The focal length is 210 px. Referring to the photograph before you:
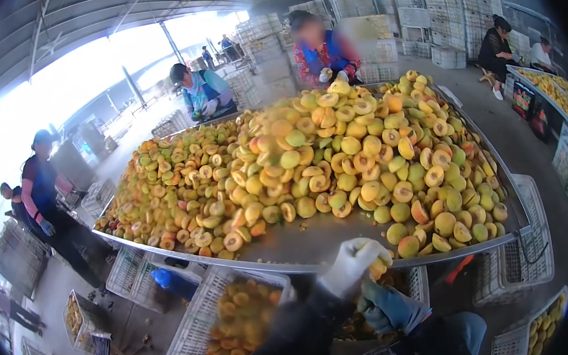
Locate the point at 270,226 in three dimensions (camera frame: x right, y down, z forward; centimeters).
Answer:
(-4.6, 16.6, 69.0)

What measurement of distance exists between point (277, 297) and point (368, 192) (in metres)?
0.51

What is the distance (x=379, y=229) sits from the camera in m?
0.53

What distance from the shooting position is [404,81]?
0.90 m

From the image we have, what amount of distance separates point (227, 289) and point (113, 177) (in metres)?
2.21

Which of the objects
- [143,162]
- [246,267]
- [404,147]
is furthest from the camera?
[143,162]

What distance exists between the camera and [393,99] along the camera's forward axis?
2.003 feet

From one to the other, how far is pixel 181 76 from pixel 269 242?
4.664 ft

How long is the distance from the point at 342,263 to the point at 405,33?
424.7 centimetres

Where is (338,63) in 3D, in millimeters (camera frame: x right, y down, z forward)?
(387, -799, 1274)

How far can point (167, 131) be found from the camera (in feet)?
6.83

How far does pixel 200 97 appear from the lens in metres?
1.57

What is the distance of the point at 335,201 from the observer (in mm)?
602

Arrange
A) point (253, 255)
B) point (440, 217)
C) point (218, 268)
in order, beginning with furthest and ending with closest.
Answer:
point (218, 268) > point (253, 255) > point (440, 217)

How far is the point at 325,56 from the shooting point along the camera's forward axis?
1287 mm

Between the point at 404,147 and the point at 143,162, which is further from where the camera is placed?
the point at 143,162

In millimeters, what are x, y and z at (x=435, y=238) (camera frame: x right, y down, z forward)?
(357, 141, 381)

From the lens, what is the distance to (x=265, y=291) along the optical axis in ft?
2.40

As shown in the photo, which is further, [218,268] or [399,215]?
[218,268]

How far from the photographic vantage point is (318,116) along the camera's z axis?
2.086 ft

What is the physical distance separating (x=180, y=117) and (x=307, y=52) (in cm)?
163.9

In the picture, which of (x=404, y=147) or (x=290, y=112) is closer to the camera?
(x=404, y=147)

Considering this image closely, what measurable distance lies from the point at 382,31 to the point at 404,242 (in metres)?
2.43
